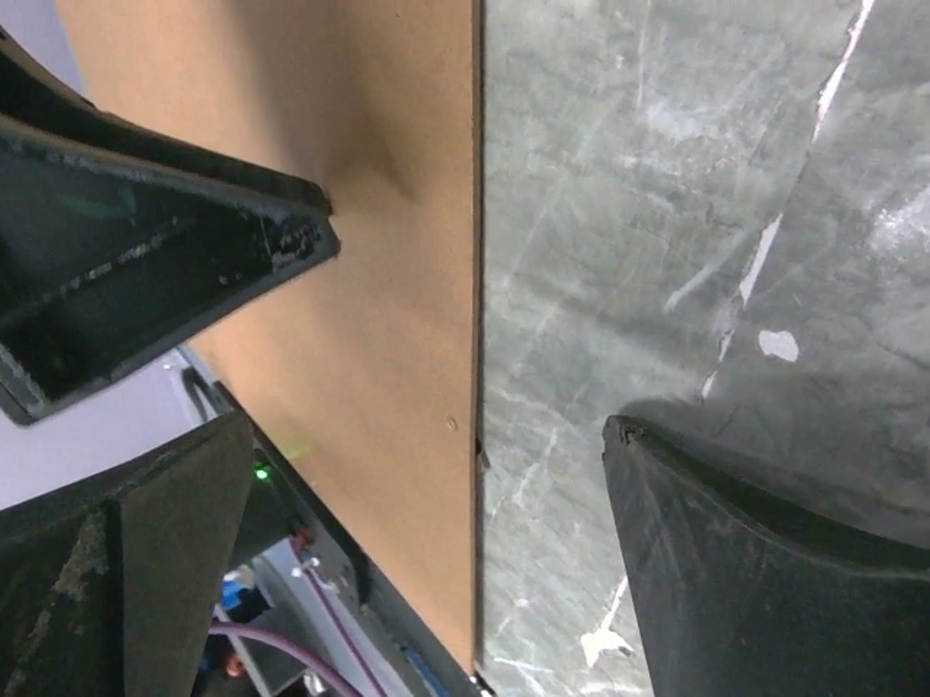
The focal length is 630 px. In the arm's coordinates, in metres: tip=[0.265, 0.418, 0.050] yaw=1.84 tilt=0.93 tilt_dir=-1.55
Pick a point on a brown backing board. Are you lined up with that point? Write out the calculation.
Brown backing board: pixel (318, 87)
Going straight down, the gripper lands at: (539, 365)
Error right in the image ≈ -0.095 m
Error up in the image ≈ 0.050 m
Image right, in the arm's axes = (cos(yaw), sin(yaw)) = (cos(1.84), sin(1.84)) = (-0.266, 0.964)
Image up, in the arm's axes = (-sin(yaw), cos(yaw)) = (-0.964, -0.266)
Move = error right · image right + error up · image up = -0.095 · (-0.266, 0.964) + 0.050 · (-0.964, -0.266) = (-0.023, -0.105) m
Target = tip + move = (0.265, 0.418) + (-0.023, -0.105) = (0.242, 0.313) m
Distance to move = √((-0.023)² + (-0.105)²) = 0.107 m
Lined up (within 0.02 m)? 0.107 ≥ 0.02, so no
